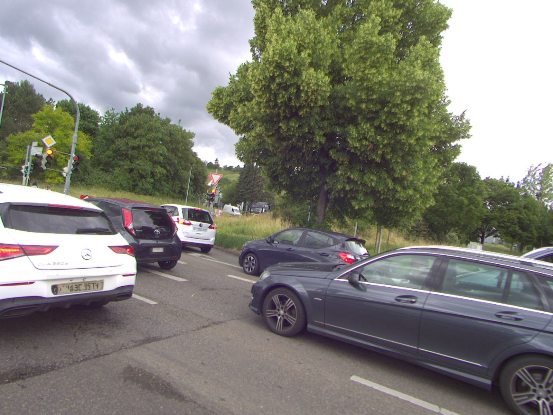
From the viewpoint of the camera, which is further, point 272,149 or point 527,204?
point 527,204

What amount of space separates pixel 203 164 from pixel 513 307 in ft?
255

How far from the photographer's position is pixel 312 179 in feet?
47.4

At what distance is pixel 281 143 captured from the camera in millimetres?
10888

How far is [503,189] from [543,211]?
32.0 ft

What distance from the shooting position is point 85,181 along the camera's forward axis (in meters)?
54.1

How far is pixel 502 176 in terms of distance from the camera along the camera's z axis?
157ft

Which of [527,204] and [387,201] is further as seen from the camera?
[527,204]

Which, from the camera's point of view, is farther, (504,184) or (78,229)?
(504,184)

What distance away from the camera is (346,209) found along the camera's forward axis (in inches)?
598

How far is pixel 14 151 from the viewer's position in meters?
48.3

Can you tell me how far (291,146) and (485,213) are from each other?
33.1 metres

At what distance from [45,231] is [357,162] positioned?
959 centimetres

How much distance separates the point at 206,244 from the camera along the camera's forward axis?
493 inches

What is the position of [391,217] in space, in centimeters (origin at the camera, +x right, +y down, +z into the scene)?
(441, 35, 1324)

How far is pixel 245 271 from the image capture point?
9311 millimetres

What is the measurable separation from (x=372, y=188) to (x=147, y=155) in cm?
5532

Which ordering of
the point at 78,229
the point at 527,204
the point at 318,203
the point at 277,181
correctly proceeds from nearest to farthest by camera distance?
1. the point at 78,229
2. the point at 318,203
3. the point at 277,181
4. the point at 527,204

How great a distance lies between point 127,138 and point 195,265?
186ft

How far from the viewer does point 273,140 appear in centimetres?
1137

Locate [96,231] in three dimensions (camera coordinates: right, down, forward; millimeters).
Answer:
(-1958, 255, 3655)

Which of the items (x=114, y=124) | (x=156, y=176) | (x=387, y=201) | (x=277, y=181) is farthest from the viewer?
(x=114, y=124)

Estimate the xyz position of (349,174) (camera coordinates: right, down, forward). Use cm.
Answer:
(226, -100, 1076)
